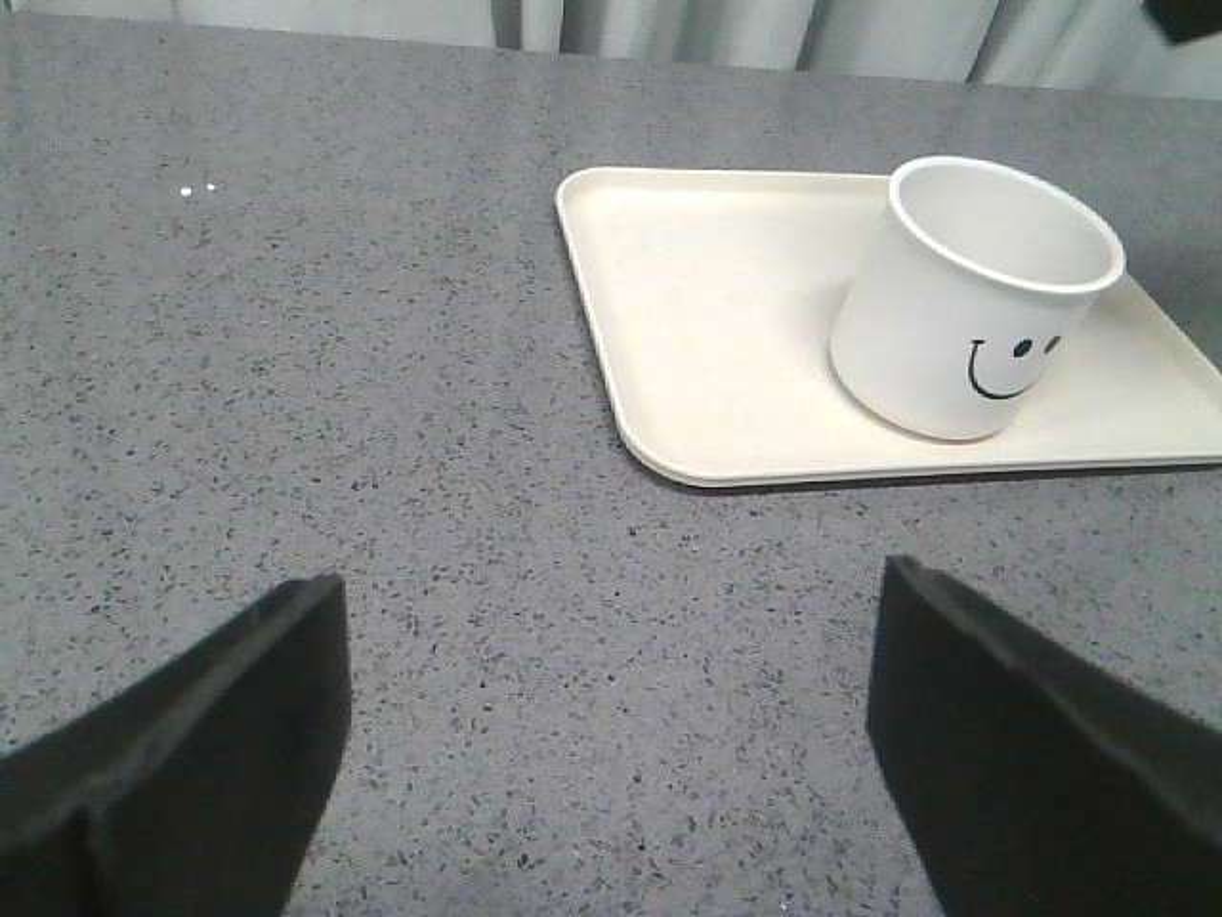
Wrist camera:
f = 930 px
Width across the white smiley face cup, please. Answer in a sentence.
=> I'd say 77 millimetres.
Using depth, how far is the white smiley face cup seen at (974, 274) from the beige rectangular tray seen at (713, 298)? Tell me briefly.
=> 141 millimetres
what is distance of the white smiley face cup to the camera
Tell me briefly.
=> Looks like 333 millimetres.
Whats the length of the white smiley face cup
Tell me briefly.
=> around 114 millimetres
